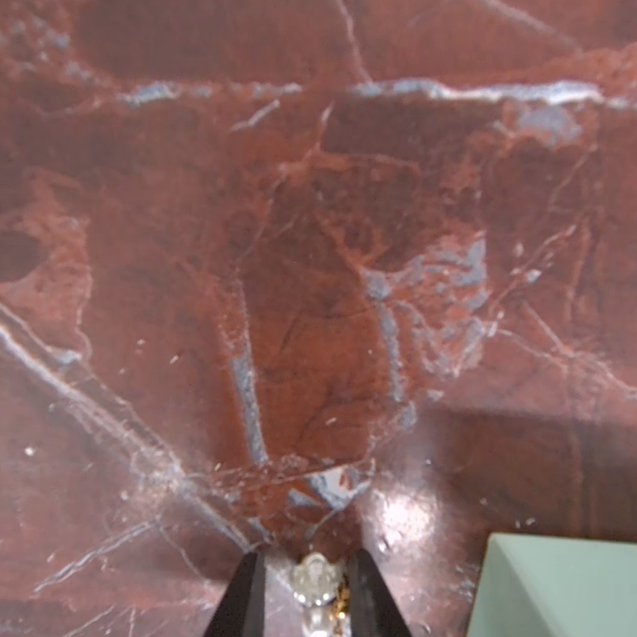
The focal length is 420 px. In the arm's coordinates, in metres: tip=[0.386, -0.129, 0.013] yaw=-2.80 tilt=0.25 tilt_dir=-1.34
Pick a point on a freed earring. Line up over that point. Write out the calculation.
Freed earring: pixel (316, 587)
Spot straight below the gripper: (307, 575)
Error right in the image: about 0.002 m
Error up in the image: about -0.001 m
Image right, in the arm's axes = (cos(yaw), sin(yaw)) = (cos(-2.80), sin(-2.80)) = (-0.942, -0.335)
Image up, in the arm's axes = (-sin(yaw), cos(yaw)) = (0.335, -0.942)
Move = error right * image right + error up * image up = 0.002 * (-0.942, -0.335) + (-0.001) * (0.335, -0.942) = (-0.002, 0.000) m
Target = tip + move = (0.386, -0.129) + (-0.002, 0.000) = (0.384, -0.129) m
Length of the move = sqrt((-0.002)^2 + 0.000^2) = 0.002 m
Lined up before moving (within 0.02 m)? 0.002 < 0.02, so yes
